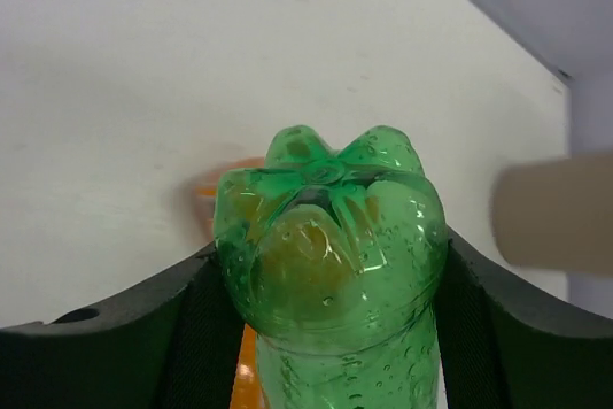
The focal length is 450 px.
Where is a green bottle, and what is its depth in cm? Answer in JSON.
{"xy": [331, 238], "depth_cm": 10.6}
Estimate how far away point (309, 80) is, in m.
0.431
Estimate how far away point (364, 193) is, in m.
0.117
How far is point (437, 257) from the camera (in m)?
0.121
